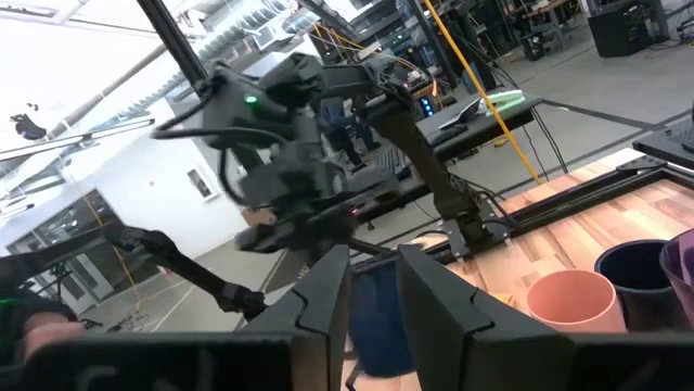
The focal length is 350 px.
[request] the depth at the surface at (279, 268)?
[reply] Approximately 3.857m.
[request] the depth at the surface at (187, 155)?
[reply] Approximately 5.359m.
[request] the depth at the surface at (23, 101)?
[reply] Approximately 3.804m.
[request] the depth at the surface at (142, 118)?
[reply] Approximately 5.162m.
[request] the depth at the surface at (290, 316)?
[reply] Approximately 0.063m.
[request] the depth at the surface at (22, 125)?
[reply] Approximately 4.041m.
